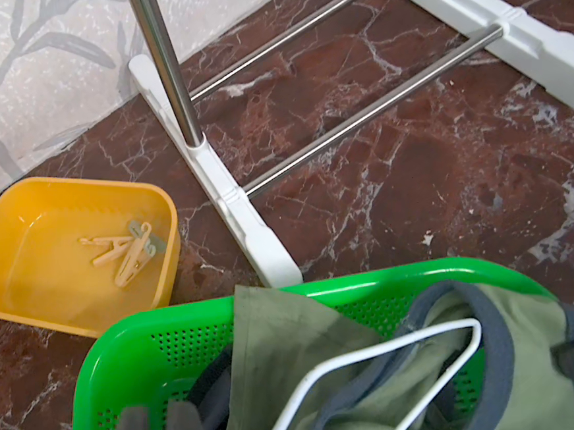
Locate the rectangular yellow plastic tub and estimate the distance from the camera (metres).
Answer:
[52,277], 0.495 metres

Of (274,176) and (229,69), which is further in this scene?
(229,69)

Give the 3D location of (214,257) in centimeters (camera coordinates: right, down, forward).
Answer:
(-8.5, 4.4, 50.6)

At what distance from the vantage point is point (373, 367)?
1.041 feet

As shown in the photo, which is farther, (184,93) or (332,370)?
(184,93)

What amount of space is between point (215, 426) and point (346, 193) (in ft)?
0.90

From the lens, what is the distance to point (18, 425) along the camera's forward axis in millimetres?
431

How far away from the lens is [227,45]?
2.133ft

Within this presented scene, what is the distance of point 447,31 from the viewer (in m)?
0.62

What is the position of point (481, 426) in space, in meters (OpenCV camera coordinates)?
(0.096, 0.103, 0.283)

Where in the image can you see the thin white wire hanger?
[390, 346]

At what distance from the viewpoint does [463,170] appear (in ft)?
1.77

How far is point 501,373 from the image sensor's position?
0.971 ft

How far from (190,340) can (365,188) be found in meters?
0.25

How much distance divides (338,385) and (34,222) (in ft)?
1.39

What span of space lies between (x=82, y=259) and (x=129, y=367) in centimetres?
17.2

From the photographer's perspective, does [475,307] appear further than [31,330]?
No

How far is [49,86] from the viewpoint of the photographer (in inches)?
21.35

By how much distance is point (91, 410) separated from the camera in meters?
0.35
